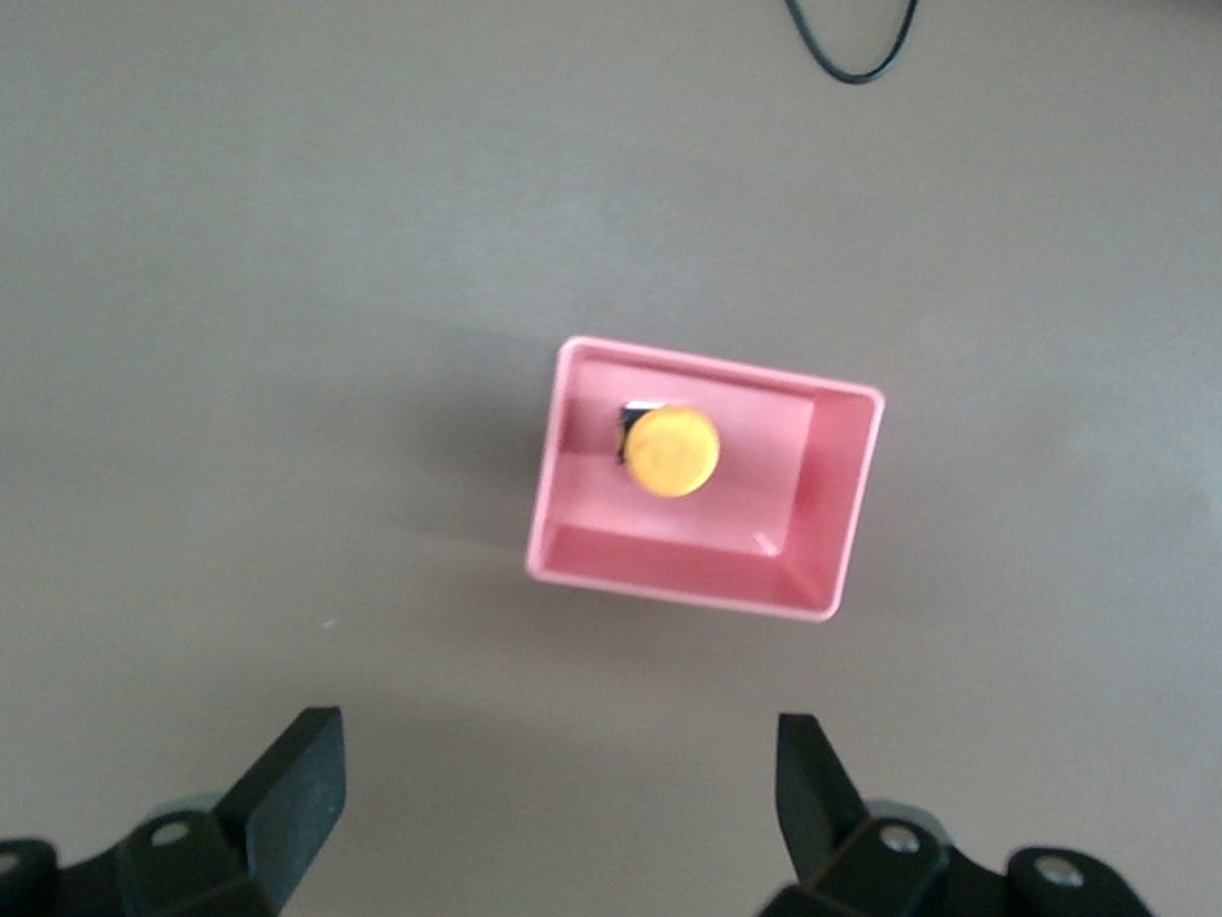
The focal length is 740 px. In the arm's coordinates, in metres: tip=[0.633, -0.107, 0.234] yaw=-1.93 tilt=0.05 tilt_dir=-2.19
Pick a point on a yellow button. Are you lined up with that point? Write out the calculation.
Yellow button: pixel (673, 447)
Where the gripper would land: (571, 516)
Gap right in the picture ≈ 0.044 m
Gap up in the picture ≈ 0.046 m
Picture right, in the arm's axes = (cos(yaw), sin(yaw)) = (cos(-1.93), sin(-1.93)) = (-0.352, -0.936)
Picture up, in the arm's axes = (-sin(yaw), cos(yaw)) = (0.936, -0.352)
Move = gap right × picture right + gap up × picture up = 0.044 × (-0.352, -0.936) + 0.046 × (0.936, -0.352) = (0.028, -0.057) m
Goal = tip + move = (0.633, -0.107) + (0.028, -0.057) = (0.661, -0.164) m
Length of the move = √(0.028² + (-0.057)²) = 0.064 m
Lined up (within 0.02 m)? 0.064 ≥ 0.02, so no
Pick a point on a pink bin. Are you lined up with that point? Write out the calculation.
Pink bin: pixel (760, 539)
Where the gripper would land: (571, 516)
Gap right in the picture ≈ 0.102 m
Gap up in the picture ≈ -0.014 m
Picture right, in the arm's axes = (cos(yaw), sin(yaw)) = (cos(-1.93), sin(-1.93)) = (-0.352, -0.936)
Picture up, in the arm's axes = (-sin(yaw), cos(yaw)) = (0.936, -0.352)
Move = gap right × picture right + gap up × picture up = 0.102 × (-0.352, -0.936) + (-0.014) × (0.936, -0.352) = (-0.049, -0.091) m
Goal = tip + move = (0.633, -0.107) + (-0.049, -0.091) = (0.584, -0.198) m
Length of the move = √((-0.049)² + (-0.091)²) = 0.103 m
Lined up (within 0.02 m)? 0.103 ≥ 0.02, so no
